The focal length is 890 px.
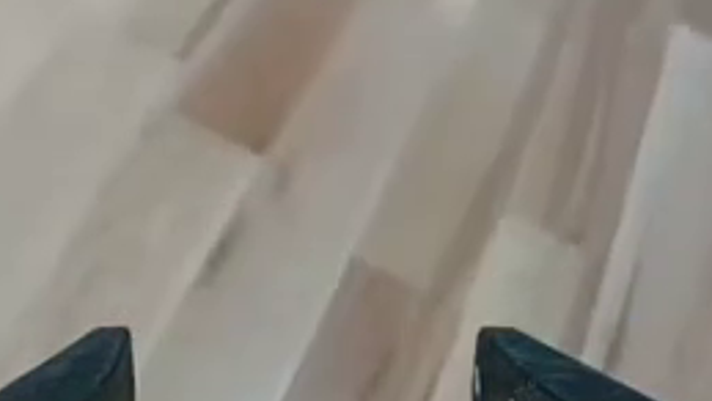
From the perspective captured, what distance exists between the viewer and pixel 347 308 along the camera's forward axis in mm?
307

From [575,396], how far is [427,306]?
0.757 ft

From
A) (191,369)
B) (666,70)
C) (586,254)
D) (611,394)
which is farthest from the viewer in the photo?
(666,70)

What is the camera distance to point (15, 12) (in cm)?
32.4

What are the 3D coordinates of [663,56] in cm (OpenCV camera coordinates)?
(13.5, -6.4, 41.9)

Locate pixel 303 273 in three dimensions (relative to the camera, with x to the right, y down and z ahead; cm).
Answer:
(-1.9, 2.5, 30.8)

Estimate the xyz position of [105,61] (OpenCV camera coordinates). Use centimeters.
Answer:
(-9.4, -5.2, 32.6)

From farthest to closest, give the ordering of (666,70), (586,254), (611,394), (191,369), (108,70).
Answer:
(666,70), (586,254), (108,70), (191,369), (611,394)

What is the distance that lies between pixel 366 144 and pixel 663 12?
0.17 meters

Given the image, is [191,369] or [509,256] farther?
[509,256]

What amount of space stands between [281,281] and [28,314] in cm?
8.5

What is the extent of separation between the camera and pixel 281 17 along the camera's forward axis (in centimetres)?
36.2

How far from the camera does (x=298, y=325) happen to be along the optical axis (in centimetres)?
29.8

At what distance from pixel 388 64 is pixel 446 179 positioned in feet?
0.18

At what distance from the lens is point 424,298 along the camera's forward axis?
0.32 meters

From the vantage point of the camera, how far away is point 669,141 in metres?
0.39

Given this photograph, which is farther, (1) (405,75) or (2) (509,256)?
(1) (405,75)

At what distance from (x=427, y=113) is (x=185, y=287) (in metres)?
0.12

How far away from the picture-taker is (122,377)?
93mm

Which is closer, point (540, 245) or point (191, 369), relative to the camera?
point (191, 369)

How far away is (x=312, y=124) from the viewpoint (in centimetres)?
34.1

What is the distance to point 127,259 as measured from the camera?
11.42 inches

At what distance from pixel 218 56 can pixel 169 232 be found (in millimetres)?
80
